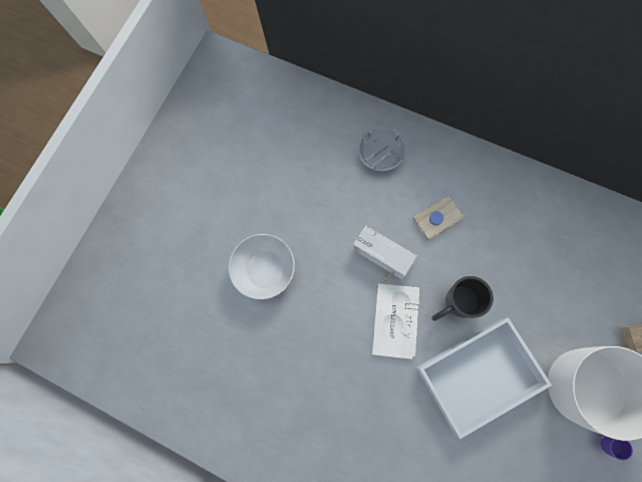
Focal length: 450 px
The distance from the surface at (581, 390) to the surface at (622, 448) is 11cm.
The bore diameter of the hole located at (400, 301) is 3cm.
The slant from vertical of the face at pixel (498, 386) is 90 degrees.
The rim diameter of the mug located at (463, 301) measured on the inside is 6cm.
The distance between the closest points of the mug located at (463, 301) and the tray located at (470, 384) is 3cm.
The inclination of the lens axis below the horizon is 76 degrees.
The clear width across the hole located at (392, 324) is 4cm.
